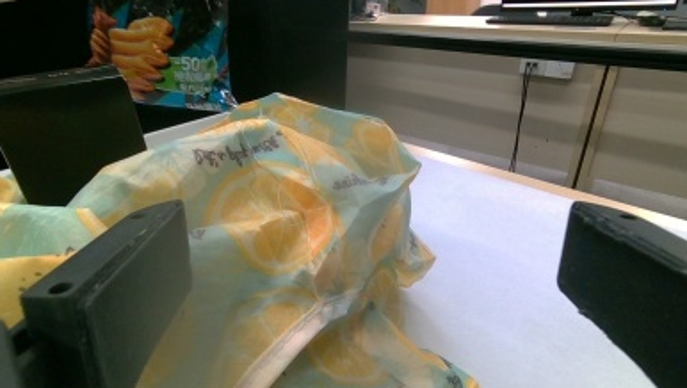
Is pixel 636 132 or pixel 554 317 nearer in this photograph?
pixel 554 317

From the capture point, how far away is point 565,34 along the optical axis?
1.155 m

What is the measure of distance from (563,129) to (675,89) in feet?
1.034

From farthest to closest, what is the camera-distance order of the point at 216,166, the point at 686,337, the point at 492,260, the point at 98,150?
the point at 492,260 → the point at 98,150 → the point at 216,166 → the point at 686,337

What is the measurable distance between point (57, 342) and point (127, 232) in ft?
0.078

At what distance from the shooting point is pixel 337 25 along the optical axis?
143.1cm

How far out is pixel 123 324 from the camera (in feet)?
0.204

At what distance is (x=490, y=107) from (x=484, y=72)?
13.7 cm

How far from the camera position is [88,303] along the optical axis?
0.179ft

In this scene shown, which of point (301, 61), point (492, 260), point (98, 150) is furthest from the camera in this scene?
point (301, 61)

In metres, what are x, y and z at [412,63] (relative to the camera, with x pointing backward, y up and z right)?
(-1.649, 0.561, 0.292)

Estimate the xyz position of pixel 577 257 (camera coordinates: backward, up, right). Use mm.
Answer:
(-86, -14, 52)

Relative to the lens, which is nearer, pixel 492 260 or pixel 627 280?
pixel 627 280

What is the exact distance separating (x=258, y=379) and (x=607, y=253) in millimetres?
93

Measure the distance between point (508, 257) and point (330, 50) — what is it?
1305 mm

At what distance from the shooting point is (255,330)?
114 millimetres

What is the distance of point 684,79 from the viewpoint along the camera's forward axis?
1.158 metres

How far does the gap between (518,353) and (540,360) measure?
1.3 centimetres

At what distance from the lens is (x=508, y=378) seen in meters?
0.247

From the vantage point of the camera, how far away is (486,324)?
0.285m

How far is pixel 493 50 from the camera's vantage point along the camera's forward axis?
3.772 feet

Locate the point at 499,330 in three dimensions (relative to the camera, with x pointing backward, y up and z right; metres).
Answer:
(-0.281, -0.098, 0.112)

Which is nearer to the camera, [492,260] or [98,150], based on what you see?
[98,150]
